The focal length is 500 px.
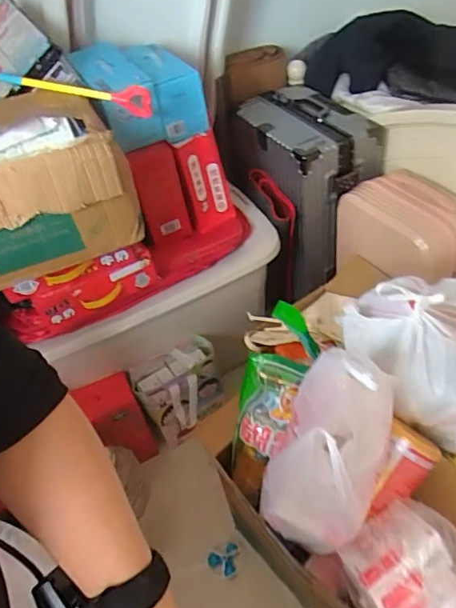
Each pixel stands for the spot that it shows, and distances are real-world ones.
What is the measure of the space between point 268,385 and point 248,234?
18.39 inches

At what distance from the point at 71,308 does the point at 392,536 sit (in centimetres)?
72.8

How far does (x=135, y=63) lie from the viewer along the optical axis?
43.80 inches

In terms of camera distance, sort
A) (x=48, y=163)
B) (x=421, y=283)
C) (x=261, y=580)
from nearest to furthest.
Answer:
(x=48, y=163), (x=421, y=283), (x=261, y=580)

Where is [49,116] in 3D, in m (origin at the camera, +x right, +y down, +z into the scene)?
(-0.309, -0.332, 0.890)

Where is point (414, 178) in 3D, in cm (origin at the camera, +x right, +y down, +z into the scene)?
(46.3, -31.3, 119.3)

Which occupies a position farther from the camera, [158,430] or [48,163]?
[158,430]

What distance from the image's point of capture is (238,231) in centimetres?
124.3

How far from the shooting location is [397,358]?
883 mm

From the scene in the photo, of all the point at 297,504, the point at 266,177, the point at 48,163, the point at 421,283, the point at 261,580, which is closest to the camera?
the point at 297,504

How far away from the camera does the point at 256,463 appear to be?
952 mm

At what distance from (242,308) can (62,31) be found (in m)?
0.761

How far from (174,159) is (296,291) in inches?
23.15

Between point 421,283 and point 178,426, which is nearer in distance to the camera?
point 421,283

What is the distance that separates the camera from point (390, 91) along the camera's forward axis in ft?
4.414

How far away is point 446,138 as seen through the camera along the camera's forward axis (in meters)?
1.151

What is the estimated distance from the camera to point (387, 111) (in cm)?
127.3

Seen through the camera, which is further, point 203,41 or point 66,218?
point 203,41

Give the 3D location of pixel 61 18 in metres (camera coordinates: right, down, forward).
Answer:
(-0.362, -0.632, 1.102)

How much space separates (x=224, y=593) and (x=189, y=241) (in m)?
0.820

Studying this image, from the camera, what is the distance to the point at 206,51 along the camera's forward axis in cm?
127.0

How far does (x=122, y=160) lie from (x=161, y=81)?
329 mm

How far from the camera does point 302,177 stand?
125.5cm
